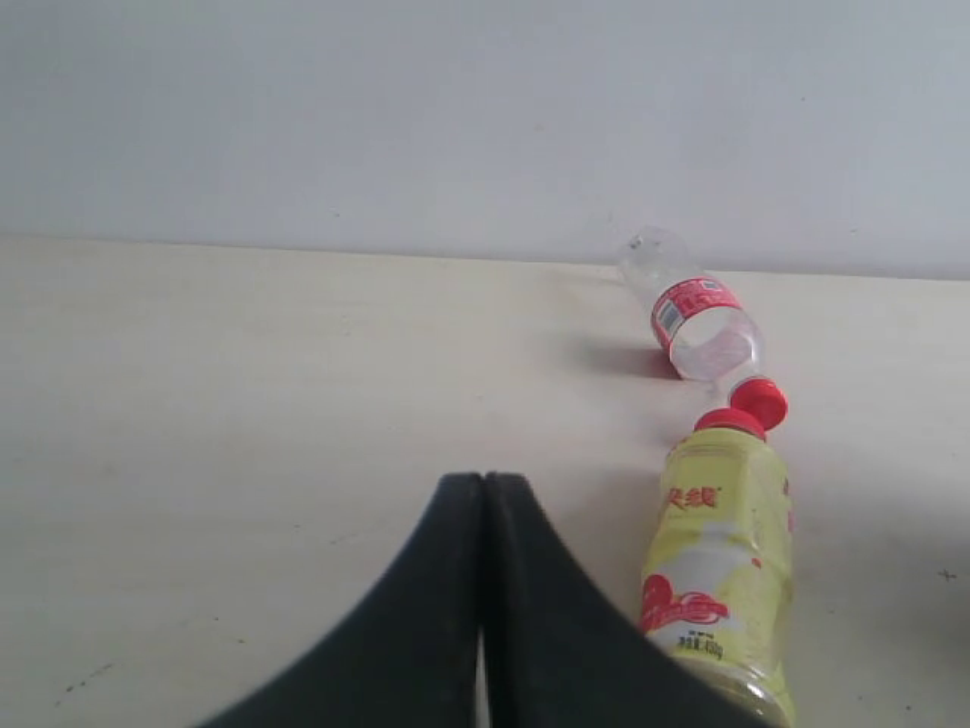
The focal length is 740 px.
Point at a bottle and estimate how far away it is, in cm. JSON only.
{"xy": [719, 557], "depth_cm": 31.1}
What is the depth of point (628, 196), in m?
0.693
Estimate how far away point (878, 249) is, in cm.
75.8
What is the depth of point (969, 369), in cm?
60.3
